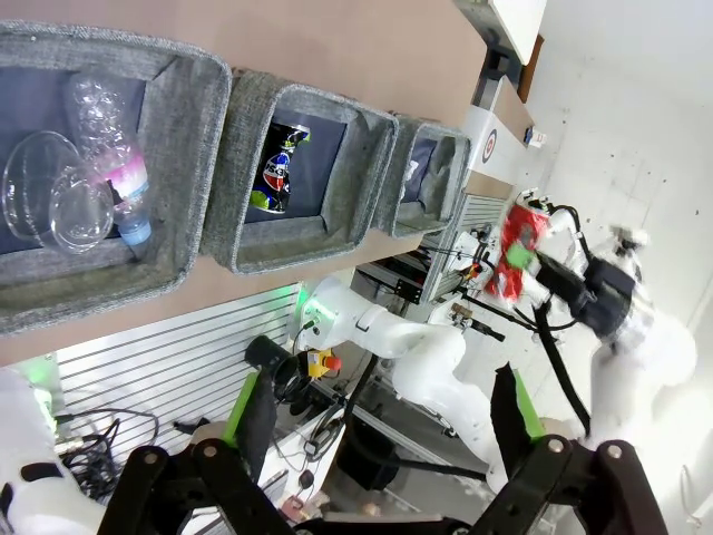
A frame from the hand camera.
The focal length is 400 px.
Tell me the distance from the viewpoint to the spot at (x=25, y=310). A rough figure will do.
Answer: 24 cm
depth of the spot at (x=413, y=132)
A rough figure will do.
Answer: 66 cm
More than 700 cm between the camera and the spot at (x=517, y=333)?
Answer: No
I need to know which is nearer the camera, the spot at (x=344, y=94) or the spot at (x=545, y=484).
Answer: The spot at (x=545, y=484)
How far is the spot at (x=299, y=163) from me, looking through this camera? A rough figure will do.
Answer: 55 cm
